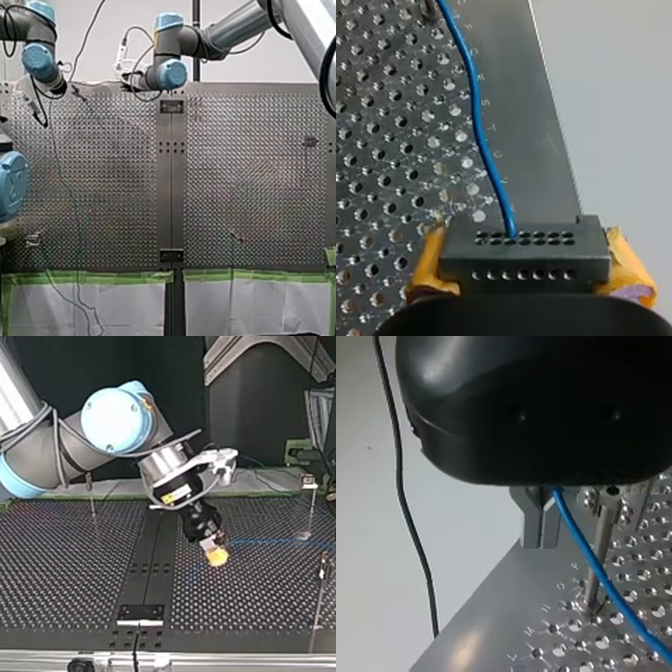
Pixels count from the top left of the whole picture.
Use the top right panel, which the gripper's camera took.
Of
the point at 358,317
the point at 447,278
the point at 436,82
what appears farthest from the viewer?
the point at 436,82

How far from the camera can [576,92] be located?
34.9cm

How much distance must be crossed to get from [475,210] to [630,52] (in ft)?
0.541

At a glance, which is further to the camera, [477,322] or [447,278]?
[447,278]

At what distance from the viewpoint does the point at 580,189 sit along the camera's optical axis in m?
0.339

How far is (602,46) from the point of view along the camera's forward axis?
35.4 centimetres

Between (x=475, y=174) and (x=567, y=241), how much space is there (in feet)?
0.740

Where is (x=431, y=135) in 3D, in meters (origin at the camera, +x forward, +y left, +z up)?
(0.342, 0.052, 0.024)

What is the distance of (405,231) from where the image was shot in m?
0.330

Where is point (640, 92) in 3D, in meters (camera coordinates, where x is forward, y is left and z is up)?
(0.348, -0.101, 0.056)

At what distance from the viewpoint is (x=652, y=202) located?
13.24 inches

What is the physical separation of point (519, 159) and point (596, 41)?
10.8 cm

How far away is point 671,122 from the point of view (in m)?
0.344

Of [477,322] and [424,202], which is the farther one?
[424,202]

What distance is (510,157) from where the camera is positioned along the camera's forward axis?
0.339 m

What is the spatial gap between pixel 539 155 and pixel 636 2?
0.461 feet

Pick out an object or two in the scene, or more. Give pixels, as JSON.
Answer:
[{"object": "blue cable", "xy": [475, 121]}]

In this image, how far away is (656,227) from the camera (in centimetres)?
33.4
